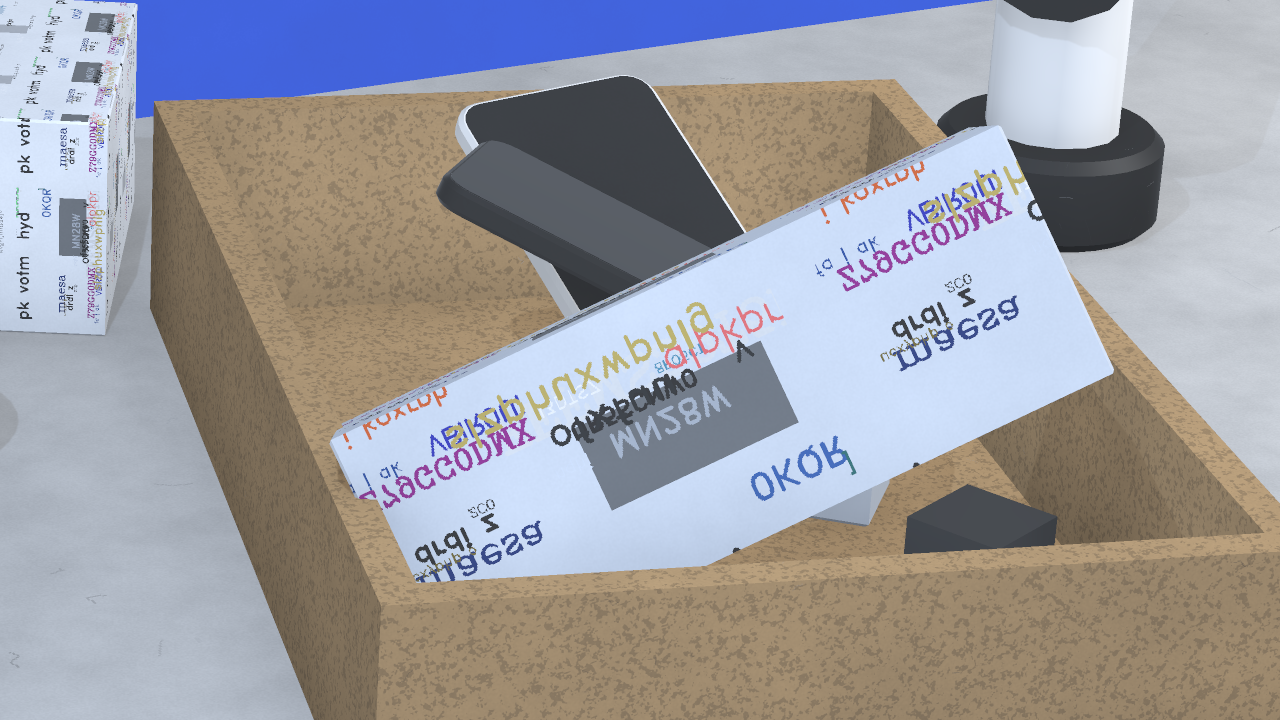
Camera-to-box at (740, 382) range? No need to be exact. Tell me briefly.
The box at (740, 382) sits 1.2 m from the camera.
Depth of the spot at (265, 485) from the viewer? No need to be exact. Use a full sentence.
Seen from the camera, the spot at (265, 485) lies at a depth of 1.3 m.
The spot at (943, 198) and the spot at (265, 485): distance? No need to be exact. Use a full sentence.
In the real scene, the spot at (943, 198) and the spot at (265, 485) are separated by 0.2 m, point to point.
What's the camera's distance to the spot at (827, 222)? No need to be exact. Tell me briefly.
The spot at (827, 222) sits 1.2 m from the camera.
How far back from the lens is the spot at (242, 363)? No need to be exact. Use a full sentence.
The z-distance from the camera to the spot at (242, 363) is 1.3 m.
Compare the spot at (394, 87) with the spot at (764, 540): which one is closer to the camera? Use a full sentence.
Between the spot at (394, 87) and the spot at (764, 540), the lens is nearest to the spot at (764, 540).
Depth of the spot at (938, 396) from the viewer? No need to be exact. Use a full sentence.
The z-distance from the camera to the spot at (938, 396) is 1.2 m.
